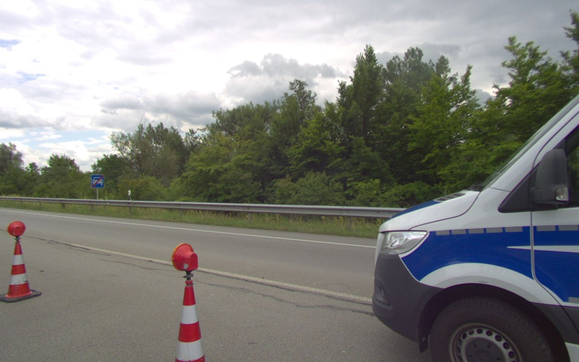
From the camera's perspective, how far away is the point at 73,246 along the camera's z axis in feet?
30.2

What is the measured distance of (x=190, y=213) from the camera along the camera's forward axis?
18144 mm

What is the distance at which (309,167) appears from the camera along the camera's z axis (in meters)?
20.5

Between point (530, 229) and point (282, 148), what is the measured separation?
19.7 metres

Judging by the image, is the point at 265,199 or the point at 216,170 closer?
the point at 216,170

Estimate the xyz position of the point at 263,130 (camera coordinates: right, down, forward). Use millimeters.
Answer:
(-1794, -3366, 25503)

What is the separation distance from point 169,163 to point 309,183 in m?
39.1

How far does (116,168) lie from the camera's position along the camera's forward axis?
49438mm

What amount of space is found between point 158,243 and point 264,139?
13.4 m

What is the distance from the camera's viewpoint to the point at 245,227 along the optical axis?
1302cm

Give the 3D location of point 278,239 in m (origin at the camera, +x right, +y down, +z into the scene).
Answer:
(-0.31, 1.56, 10.20)

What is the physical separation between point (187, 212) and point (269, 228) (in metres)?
7.35

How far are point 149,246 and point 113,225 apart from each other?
6.18 meters

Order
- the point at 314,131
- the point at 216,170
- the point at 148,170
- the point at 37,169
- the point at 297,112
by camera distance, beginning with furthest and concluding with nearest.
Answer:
the point at 37,169 > the point at 148,170 > the point at 297,112 > the point at 216,170 > the point at 314,131

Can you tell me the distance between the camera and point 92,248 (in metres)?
8.98

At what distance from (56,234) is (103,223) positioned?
3557 mm

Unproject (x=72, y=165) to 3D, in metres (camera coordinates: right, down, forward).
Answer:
(-37.60, -2.60, 62.06)

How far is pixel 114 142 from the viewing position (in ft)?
161

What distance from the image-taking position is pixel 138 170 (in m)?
50.8

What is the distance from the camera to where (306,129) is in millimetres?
20152

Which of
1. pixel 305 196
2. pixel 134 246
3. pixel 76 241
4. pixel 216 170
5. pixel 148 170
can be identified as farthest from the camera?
pixel 148 170

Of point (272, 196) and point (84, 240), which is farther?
point (272, 196)
